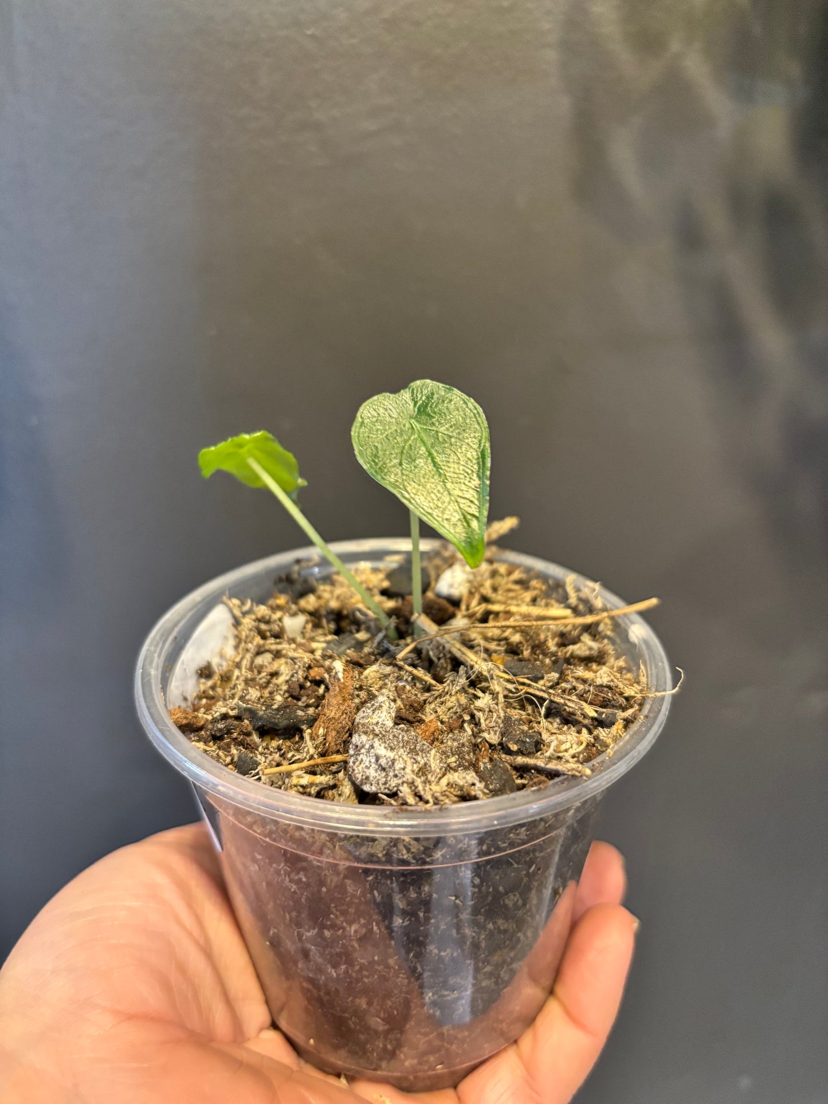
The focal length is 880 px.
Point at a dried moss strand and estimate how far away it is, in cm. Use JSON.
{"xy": [532, 625], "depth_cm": 18.0}
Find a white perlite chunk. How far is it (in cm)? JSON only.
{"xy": [388, 752], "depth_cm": 15.1}
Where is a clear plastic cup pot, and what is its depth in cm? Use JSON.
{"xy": [392, 879], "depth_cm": 15.3}
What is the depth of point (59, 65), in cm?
21.7
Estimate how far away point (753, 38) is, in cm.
21.8
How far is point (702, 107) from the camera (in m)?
0.223
